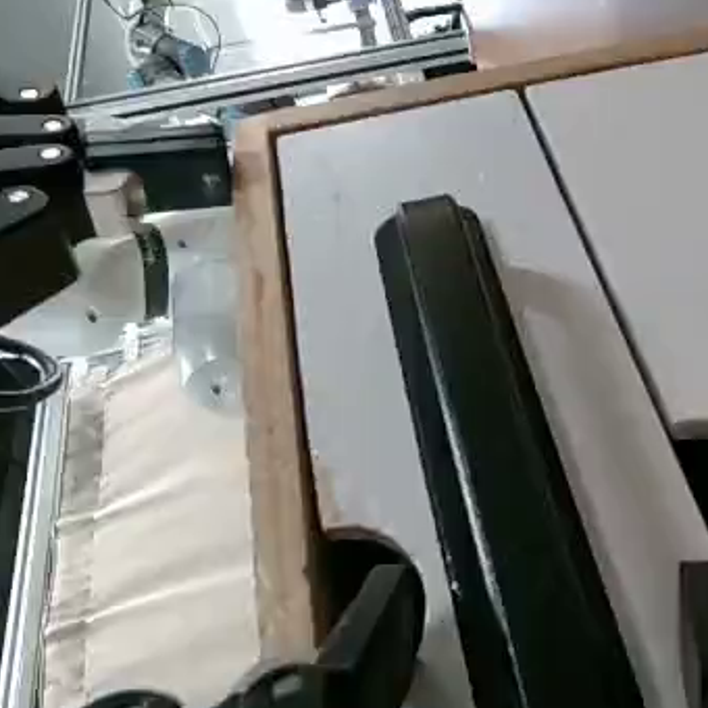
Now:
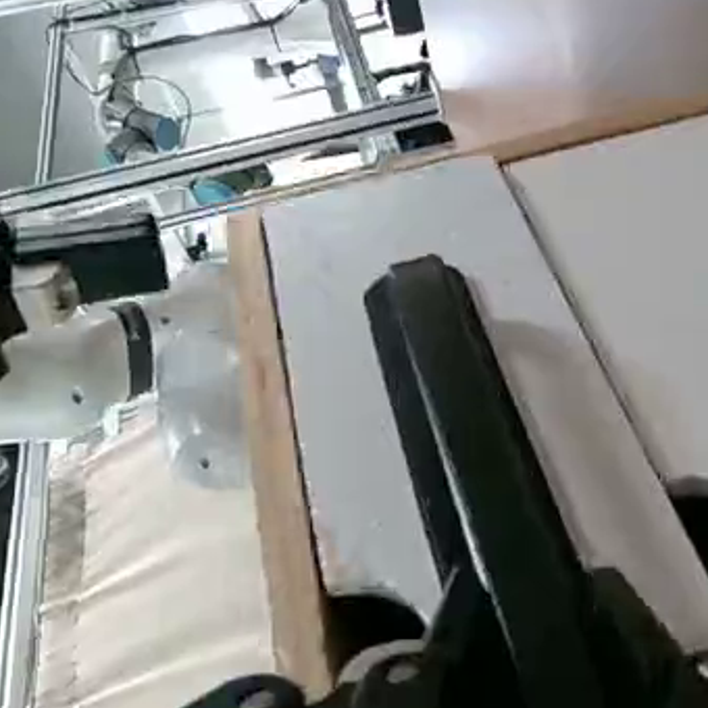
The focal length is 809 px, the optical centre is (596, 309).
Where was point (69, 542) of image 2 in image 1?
[87, 461]
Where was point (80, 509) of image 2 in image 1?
[98, 430]
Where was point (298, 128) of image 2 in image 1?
[326, 60]
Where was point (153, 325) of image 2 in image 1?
[170, 249]
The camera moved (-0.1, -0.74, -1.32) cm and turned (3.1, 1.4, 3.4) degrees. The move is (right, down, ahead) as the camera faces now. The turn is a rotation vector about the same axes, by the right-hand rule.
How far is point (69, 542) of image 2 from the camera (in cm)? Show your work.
In image 1: (87, 461)
Lens distortion: small
Corrected for the turn = (87, 461) rotated by (-3.1, -1.4, -3.4) degrees = (64, 541)
Parallax in x = 64 - 69 = -5 px, too small to triangulate
Estimated depth: about 154.2 cm
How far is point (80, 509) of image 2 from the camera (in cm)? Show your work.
In image 1: (98, 430)
Lens distortion: small
Corrected for the turn = (98, 430) rotated by (-3.1, -1.4, -3.4) degrees = (74, 508)
Parallax in x = 74 - 80 = -6 px, too small to triangulate
Estimated depth: about 159.0 cm
